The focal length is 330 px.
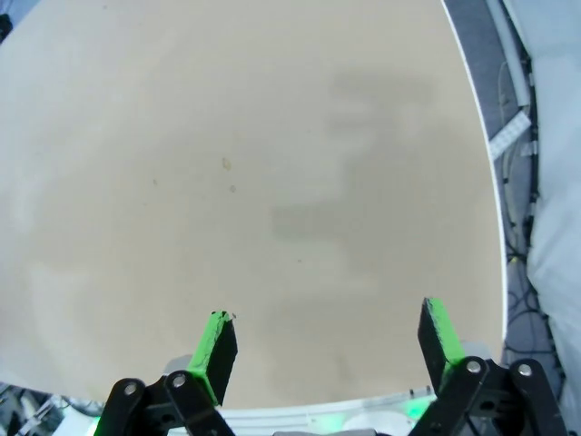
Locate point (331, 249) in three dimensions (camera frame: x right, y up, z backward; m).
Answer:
(0.036, -0.022, -0.288)

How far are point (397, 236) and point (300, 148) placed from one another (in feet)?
0.367

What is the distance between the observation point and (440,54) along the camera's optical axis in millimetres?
223

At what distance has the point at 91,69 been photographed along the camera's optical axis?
0.273 m

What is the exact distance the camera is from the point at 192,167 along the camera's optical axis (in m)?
0.287

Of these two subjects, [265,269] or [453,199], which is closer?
[453,199]

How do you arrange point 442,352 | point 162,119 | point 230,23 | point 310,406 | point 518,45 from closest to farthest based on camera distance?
point 442,352 < point 230,23 < point 162,119 < point 310,406 < point 518,45

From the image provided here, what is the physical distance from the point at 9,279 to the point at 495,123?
55.22 inches

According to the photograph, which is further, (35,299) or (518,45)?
(518,45)

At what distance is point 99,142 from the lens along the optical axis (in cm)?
29.5

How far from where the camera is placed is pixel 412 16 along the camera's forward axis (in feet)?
0.714

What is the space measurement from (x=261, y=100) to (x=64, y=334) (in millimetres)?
445

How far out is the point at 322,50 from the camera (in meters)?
0.240

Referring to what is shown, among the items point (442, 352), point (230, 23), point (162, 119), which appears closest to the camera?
point (442, 352)

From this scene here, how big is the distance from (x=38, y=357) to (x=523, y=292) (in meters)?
1.480

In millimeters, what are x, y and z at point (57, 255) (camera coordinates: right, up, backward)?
(-306, -41, -353)

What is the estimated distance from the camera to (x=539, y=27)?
0.681 metres

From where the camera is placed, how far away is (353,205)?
274 millimetres

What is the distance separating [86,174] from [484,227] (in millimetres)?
404

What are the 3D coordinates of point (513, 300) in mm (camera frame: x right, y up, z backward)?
(854, -291, -1038)

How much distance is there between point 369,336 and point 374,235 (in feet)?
0.352

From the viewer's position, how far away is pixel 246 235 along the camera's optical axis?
298 millimetres

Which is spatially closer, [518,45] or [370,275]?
[370,275]
